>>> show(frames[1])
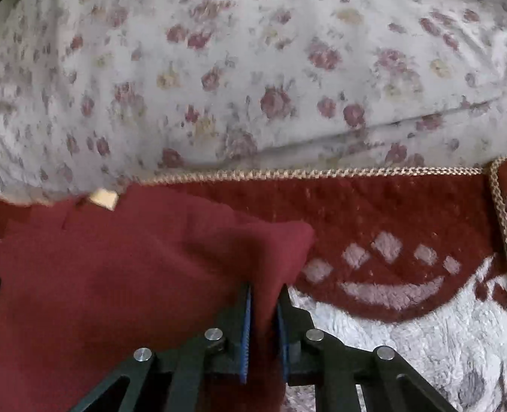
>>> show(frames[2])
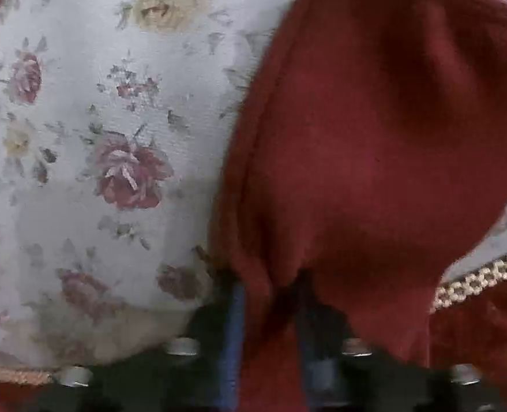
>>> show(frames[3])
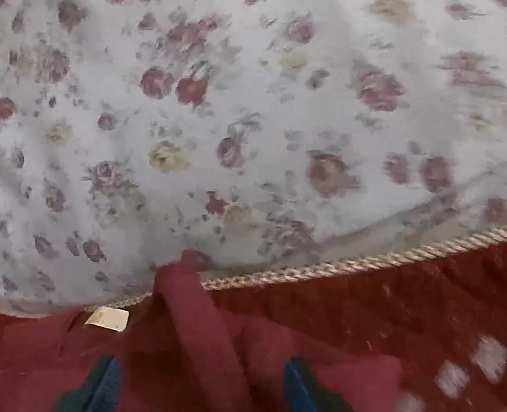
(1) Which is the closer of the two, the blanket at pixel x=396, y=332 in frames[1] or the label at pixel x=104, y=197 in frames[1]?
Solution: the blanket
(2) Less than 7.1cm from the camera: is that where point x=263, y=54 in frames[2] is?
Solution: no
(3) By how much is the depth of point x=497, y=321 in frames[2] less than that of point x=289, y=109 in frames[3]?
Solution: 5.9cm
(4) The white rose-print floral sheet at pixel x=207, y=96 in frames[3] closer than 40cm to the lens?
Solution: yes
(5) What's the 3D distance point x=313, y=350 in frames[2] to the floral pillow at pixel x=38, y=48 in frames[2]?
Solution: 13.3cm
